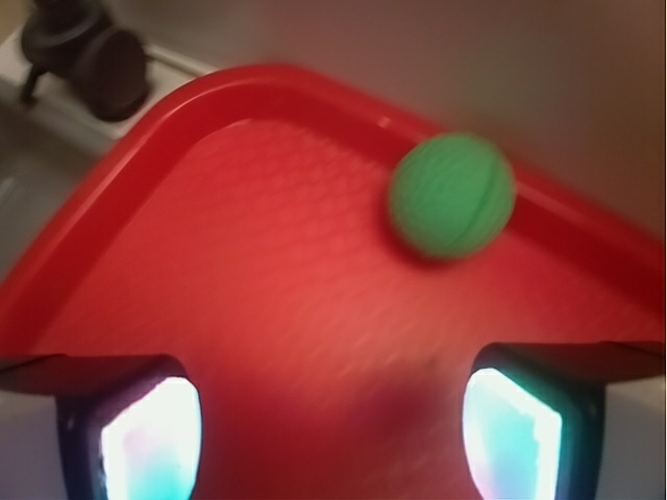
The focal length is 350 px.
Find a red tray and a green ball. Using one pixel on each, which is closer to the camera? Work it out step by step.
Red tray: at (157, 208), depth ≈ 14.2 cm
Green ball: at (453, 195), depth ≈ 10.6 cm
Comparison: 10.6 < 14.2
Closer: green ball
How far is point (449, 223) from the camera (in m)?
0.108
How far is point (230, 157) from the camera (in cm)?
14.9
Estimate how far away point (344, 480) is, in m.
0.111
